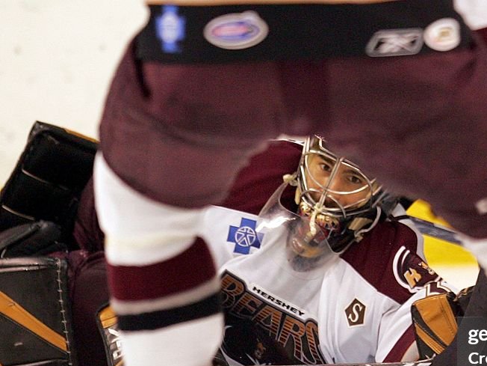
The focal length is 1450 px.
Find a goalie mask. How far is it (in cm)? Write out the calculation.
Pixel: (335, 198)
Endpoints: (306, 140), (355, 239)
Apparent span = sqrt((355 - 306)**2 + (239 - 140)**2) = 110 px
Actual span ~ 27.2 cm
Distance = focal length * actual span / apparent span = 1450 * 27.2 / 110 = 358.5 cm
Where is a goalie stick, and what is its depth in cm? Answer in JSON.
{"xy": [450, 353], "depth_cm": 319.3}
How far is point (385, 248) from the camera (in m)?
3.664
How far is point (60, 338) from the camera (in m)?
3.543
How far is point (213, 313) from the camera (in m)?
2.013
